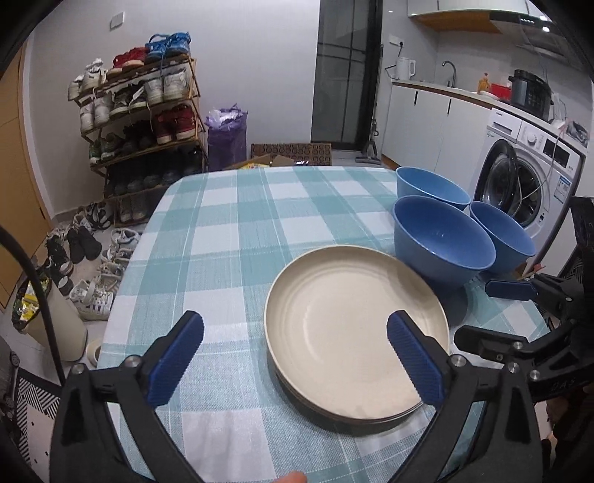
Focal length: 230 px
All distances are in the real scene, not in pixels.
Distance (pixel x=458, y=403, pixel x=180, y=156): 134.8 cm
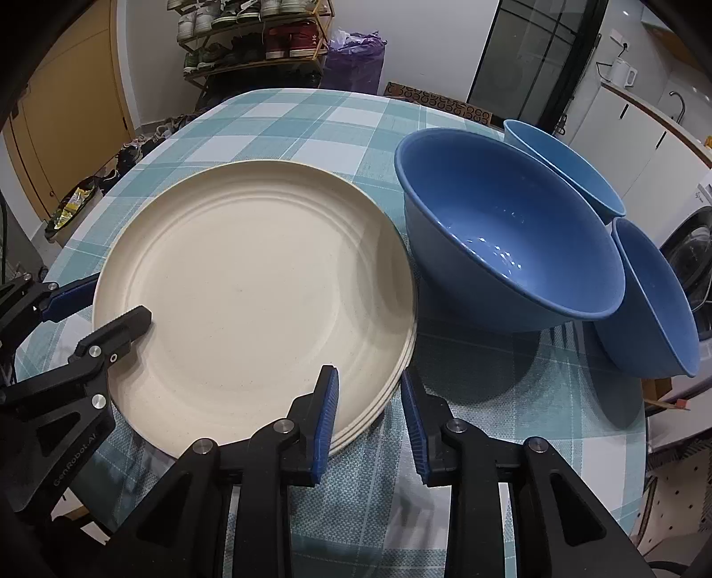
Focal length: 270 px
Distance (pixel x=515, y=118, pixel x=601, y=267): 200.2 cm
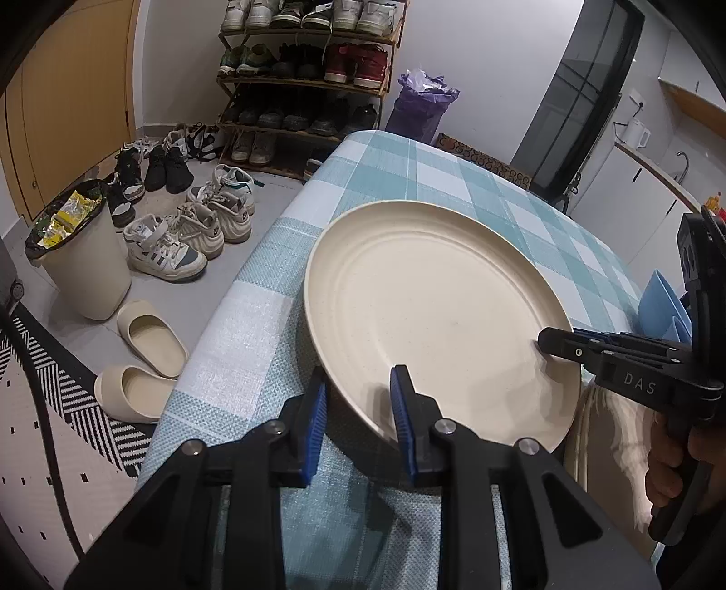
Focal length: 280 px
Distance (pixel x=441, y=363, pixel x=255, y=263): 13.0 cm
